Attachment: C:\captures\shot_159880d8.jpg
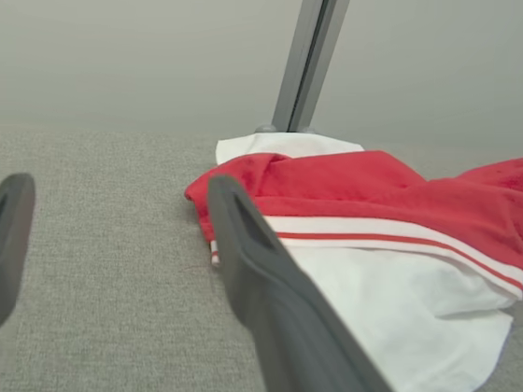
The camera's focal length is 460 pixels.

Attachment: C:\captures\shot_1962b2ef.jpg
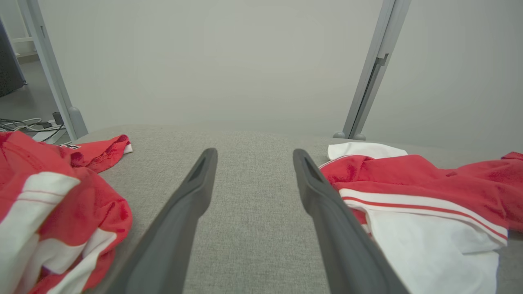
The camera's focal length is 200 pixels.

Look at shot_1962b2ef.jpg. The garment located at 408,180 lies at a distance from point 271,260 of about 17.4 cm.
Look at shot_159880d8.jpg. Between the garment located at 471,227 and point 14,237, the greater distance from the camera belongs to the garment located at 471,227.
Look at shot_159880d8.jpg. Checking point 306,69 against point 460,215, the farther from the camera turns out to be point 306,69.
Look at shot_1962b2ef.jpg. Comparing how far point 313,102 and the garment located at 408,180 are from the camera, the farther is point 313,102.
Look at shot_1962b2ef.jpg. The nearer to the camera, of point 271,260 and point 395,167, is point 271,260.
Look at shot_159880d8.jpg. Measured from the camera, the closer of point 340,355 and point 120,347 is point 340,355.
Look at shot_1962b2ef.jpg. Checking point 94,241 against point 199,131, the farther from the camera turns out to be point 199,131.
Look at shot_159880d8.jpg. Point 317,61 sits 73.7 cm from the camera.
